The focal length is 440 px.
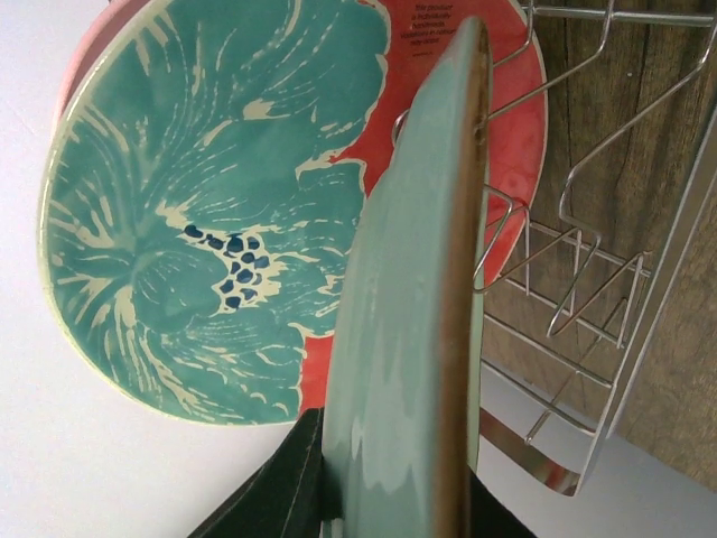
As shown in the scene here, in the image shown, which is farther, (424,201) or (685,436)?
(685,436)

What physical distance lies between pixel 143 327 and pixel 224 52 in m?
0.103

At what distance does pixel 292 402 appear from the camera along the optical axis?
0.230 metres

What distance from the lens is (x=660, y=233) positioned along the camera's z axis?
0.689ft

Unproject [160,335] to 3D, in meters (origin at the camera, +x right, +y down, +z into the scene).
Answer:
(-0.080, 0.025, 0.172)

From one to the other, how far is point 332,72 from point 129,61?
6.6 cm

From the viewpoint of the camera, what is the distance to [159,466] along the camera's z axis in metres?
0.406

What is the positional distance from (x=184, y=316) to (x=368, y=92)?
0.373 ft

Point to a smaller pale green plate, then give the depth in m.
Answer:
[409, 336], 0.065 m

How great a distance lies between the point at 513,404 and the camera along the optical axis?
47.2cm

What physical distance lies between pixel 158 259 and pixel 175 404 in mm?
66

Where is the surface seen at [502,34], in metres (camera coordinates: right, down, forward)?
(0.053, -0.091, 0.165)

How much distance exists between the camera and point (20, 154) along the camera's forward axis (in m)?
0.265

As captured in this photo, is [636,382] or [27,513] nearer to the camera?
[636,382]

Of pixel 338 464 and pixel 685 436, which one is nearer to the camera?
pixel 338 464

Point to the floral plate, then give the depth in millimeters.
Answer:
[191, 235], 161 millimeters

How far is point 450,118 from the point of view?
7.2 cm

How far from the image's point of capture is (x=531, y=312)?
1.106ft

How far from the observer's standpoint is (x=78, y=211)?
127 mm
